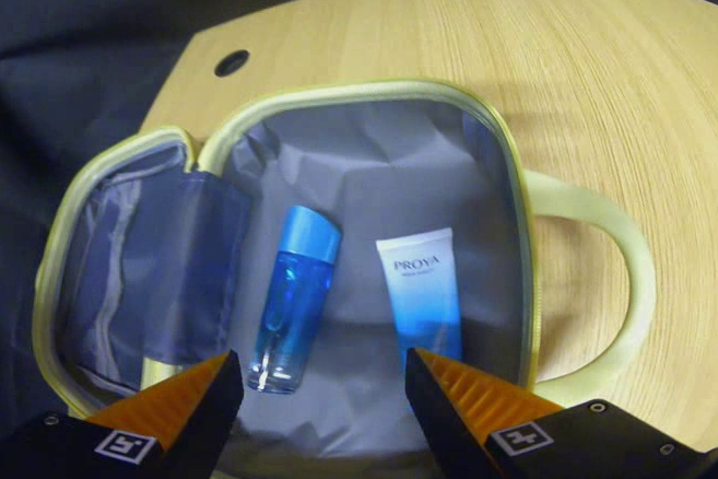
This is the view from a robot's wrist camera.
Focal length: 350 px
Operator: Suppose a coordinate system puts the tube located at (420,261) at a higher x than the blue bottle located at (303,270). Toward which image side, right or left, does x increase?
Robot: Right.
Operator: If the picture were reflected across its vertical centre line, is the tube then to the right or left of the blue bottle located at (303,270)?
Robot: Left.
